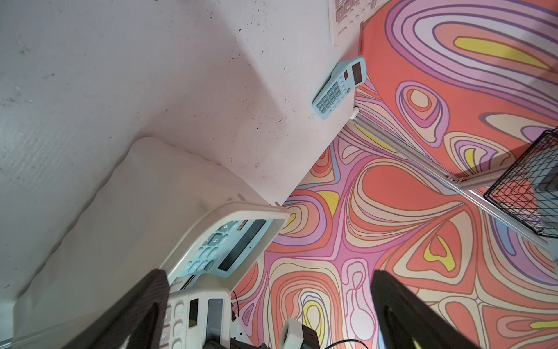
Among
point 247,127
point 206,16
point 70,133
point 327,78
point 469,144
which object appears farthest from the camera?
point 469,144

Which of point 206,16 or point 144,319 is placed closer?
point 144,319

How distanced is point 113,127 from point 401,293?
0.25 metres

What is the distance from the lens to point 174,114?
0.746 feet

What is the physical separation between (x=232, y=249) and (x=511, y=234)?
89.8 cm

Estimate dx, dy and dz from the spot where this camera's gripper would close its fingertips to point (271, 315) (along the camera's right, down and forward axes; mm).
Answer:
(-34, 505, 707)

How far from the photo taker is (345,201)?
80.1 centimetres

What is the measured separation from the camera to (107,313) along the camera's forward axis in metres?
0.07

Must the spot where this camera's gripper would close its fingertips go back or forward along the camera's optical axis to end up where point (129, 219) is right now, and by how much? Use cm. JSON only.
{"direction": "forward", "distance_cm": 8.6}

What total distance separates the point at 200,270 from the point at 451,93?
0.62 metres

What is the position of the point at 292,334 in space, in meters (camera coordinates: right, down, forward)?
(0.017, 0.205, 0.263)

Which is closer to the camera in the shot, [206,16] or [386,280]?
[386,280]

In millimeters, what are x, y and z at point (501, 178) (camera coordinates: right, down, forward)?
(381, 11, 336)

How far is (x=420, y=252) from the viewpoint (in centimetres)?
69.3

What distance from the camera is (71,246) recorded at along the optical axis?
8.00 inches

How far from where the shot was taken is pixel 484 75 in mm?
378

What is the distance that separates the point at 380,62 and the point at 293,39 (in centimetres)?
34.9

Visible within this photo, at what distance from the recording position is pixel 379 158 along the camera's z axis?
2.618 ft

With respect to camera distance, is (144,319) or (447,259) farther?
(447,259)

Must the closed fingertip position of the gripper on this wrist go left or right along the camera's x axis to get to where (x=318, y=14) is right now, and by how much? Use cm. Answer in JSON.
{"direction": "right", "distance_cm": 6.0}

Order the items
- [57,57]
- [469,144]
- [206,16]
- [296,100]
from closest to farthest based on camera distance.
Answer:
[57,57] → [206,16] → [296,100] → [469,144]

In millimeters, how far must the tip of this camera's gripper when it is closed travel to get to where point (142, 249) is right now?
136

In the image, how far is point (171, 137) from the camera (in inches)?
9.53

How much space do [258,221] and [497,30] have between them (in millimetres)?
473

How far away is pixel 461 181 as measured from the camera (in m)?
0.67

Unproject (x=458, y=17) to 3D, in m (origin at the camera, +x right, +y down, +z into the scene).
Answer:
(0.303, -0.246, 0.331)

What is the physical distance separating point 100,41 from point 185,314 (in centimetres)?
27.5
